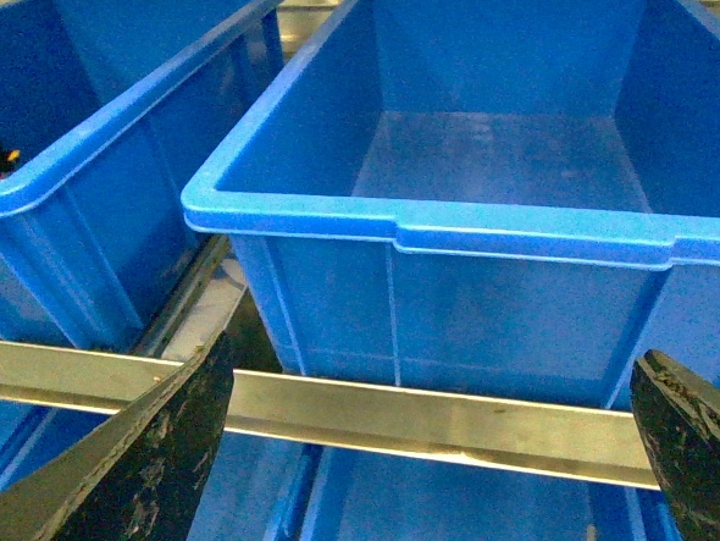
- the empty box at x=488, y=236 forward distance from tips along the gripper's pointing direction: 4 inches
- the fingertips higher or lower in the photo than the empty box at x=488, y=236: Lower
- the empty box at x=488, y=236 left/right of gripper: Right
